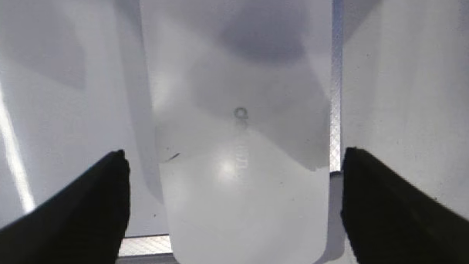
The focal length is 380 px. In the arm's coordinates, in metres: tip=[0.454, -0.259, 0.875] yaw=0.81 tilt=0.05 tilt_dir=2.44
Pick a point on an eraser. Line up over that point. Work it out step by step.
Eraser: pixel (237, 92)
Spot straight below the gripper: (233, 152)
Error right in the picture ≈ 0.002 m
Error up in the picture ≈ 0.023 m
Picture right, in the arm's axes = (cos(yaw), sin(yaw)) = (cos(0.81), sin(0.81)) = (0.689, 0.724)
Picture up, in the arm's axes = (-sin(yaw), cos(yaw)) = (-0.724, 0.689)
Move = error right × picture right + error up × picture up = 0.002 × (0.689, 0.724) + 0.023 × (-0.724, 0.689) = (-0.015, 0.017) m
Target = tip + move = (0.454, -0.259) + (-0.015, 0.017) = (0.439, -0.242) m
Distance to move = √((-0.015)² + 0.017²) = 0.023 m
Already lined up (within 0.02 m)? 0.023 ≥ 0.02, so no
